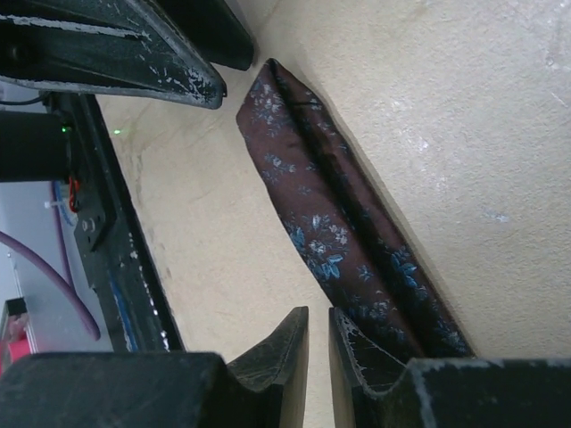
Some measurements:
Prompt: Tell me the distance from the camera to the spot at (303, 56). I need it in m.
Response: 0.165 meters from the camera.

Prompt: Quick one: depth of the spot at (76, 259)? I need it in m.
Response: 0.445 meters.

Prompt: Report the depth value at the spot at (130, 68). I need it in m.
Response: Its depth is about 0.155 meters.

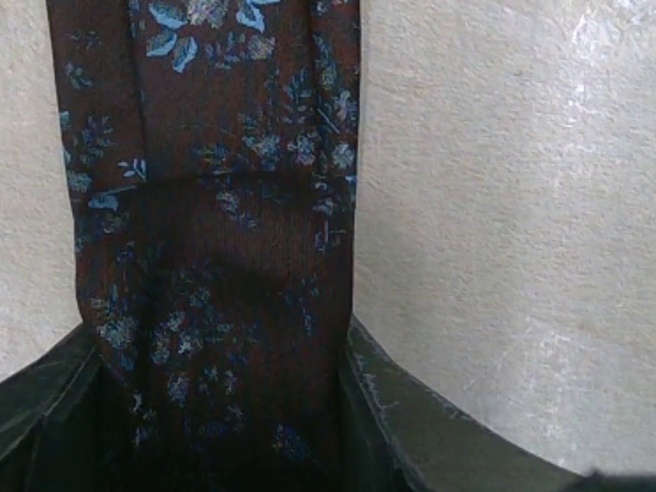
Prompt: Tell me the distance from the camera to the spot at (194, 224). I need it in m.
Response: 0.133 meters from the camera.

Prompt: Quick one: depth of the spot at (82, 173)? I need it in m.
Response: 0.146 meters.

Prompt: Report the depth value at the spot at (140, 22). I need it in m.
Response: Its depth is about 0.141 meters.

